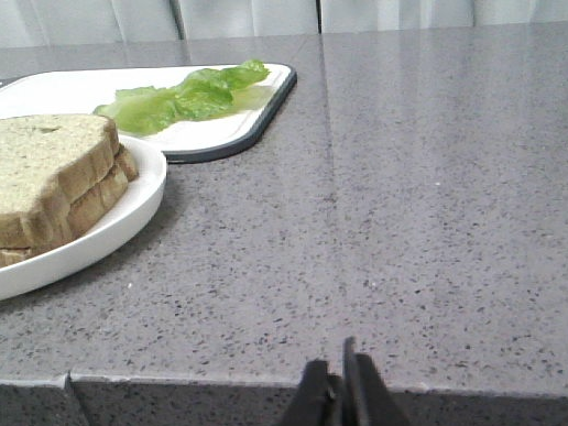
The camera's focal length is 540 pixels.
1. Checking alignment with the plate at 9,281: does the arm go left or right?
I'd say left.
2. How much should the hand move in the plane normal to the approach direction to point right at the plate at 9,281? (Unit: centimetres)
It's 14.3 cm left and 2.5 cm down.
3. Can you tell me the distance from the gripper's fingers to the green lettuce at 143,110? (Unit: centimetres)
About 36.0 cm straight-line.
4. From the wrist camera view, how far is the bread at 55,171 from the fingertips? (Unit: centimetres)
It measures 22.4 cm.
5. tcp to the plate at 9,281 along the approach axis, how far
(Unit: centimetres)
11.9 cm from the fingertips.
